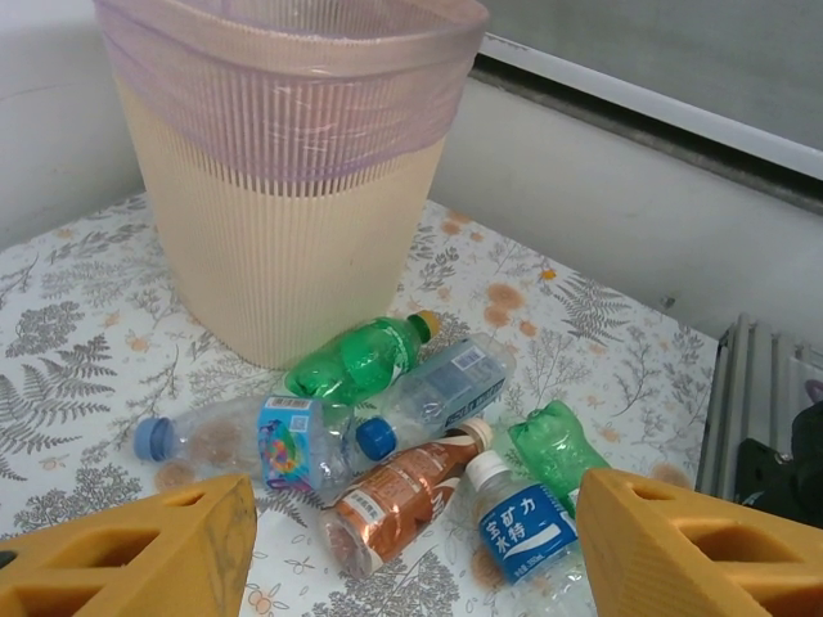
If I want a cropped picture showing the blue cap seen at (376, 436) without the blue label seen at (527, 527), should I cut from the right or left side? Right.
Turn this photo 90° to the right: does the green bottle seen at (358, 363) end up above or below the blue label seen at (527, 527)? Above.
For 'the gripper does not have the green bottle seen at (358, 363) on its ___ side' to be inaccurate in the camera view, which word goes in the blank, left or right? Left.
